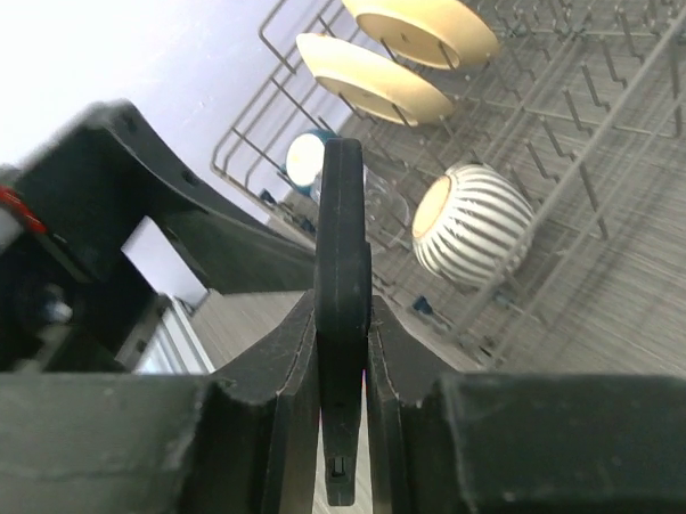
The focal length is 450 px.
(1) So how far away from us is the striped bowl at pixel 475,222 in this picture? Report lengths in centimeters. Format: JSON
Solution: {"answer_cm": 34.0}
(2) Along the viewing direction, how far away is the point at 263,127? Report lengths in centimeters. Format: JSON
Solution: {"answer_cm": 67.3}
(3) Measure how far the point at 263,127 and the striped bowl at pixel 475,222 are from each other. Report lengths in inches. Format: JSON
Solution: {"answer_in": 17.1}
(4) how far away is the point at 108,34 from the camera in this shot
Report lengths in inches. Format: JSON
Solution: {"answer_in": 21.7}
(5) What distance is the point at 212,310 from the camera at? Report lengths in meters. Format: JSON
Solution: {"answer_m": 0.712}
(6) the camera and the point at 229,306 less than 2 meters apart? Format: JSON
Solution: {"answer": true}
